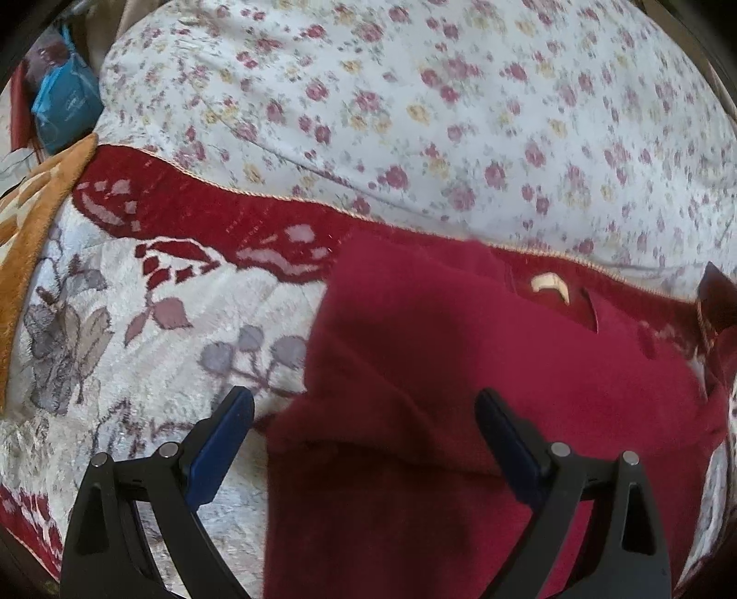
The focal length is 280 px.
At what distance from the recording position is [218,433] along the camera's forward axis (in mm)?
77

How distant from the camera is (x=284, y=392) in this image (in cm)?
15.5

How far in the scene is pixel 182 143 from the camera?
28.5 centimetres

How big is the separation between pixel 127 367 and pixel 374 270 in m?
0.20

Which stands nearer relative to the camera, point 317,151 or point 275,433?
point 275,433

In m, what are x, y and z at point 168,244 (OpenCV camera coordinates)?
(-0.215, -0.070, 0.252)

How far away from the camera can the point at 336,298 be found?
16.2cm

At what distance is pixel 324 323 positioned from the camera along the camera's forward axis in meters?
0.15

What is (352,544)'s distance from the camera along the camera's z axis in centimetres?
9.2

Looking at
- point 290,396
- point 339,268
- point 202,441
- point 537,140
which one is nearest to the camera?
point 202,441

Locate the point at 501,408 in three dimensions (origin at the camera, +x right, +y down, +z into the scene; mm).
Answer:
(50, 36, 91)

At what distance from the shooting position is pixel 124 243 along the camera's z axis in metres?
0.22

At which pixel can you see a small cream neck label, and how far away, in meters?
(548, 284), 0.225 meters

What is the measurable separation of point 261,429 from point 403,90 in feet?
1.13

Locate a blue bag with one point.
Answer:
(64, 106)

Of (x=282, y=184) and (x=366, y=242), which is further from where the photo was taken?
(x=282, y=184)

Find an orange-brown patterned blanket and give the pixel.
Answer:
(32, 208)

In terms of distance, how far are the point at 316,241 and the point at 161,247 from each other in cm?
17.8

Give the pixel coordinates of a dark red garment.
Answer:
(460,391)

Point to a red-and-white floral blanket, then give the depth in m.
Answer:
(137, 299), 0.209 m

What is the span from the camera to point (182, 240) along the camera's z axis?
25.9 cm

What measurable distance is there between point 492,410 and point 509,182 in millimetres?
276
